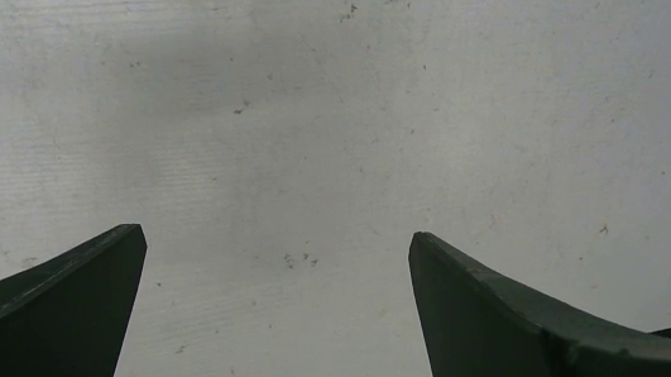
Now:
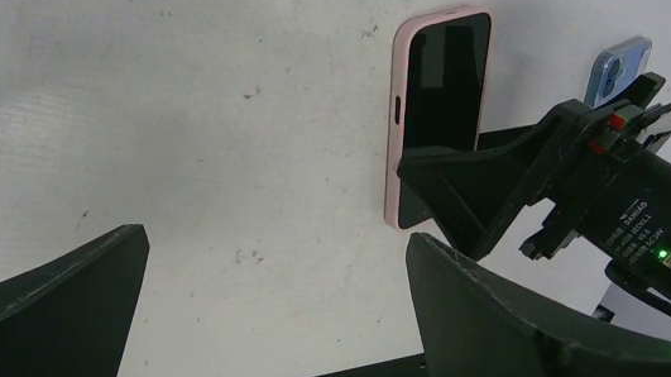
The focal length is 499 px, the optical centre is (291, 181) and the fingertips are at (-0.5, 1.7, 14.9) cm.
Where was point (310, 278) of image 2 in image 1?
[383, 273]
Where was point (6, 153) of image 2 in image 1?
[51, 206]
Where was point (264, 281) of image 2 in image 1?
[328, 282]
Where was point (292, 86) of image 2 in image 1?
[281, 90]
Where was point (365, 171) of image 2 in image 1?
[406, 152]
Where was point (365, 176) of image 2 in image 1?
[408, 157]
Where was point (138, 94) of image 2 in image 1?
[136, 135]
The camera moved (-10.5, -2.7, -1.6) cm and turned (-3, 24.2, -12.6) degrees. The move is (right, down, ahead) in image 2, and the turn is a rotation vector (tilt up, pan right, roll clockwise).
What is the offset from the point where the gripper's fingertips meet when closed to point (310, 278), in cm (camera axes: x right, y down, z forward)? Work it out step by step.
Match in image 1: (383, 273)
Lens distortion: small
Corrected for the turn = (383, 273) rotated by (3, -24.2, 12.6) degrees = (151, 242)
Shift in x = 151 − 310 = -159 px
Pixels from centre = 151 − 291 = -140 px
Depth = (focal length × move right − pixels from centre × move ahead) / shift = (499 × (-10.5) − (-140) × (-1.6)) / (-159) = (-5239.5 − 224) / (-159) = -5463.5 / (-159) = 34.4 cm
Right of the camera = (x − centre x) × depth / focal length = (310 − 291) × 34.4 / 499 = 1.3 cm
Down from the camera = (y − centre y) × depth / focal length = (278 − 181) × 34.4 / 499 = 6.7 cm
Offset = (right, down, depth) − fingertips = (1.3, 6.7, 34.4) − (-0.5, 1.7, 14.9) = (1.8, 5.0, 19.5) cm
Is that point where the fingertips would close? no
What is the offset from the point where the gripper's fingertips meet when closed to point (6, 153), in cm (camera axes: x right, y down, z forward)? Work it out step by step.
Match in image 1: (51, 206)
Lens distortion: small
Corrected for the turn = (51, 206) rotated by (3, -24.2, 12.6) degrees = (-296, 80)
Shift in x = -296 − 6 = -302 px
Pixels from centre = -296 − 291 = -587 px
Depth = (focal length × move right − pixels from centre × move ahead) / shift = (499 × (-10.5) − (-587) × (-1.6)) / (-302) = (-5239.5 − 939.2) / (-302) = -6178.7 / (-302) = 20.5 cm
Right of the camera = (x − centre x) × depth / focal length = (6 − 291) × 20.5 / 499 = -11.7 cm
Down from the camera = (y − centre y) × depth / focal length = (153 − 181) × 20.5 / 499 = -1.2 cm
Offset = (right, down, depth) − fingertips = (-11.7, -1.2, 20.5) − (-0.5, 1.7, 14.9) = (-11.2, -2.9, 5.6) cm
Is that point where the fingertips would close? no
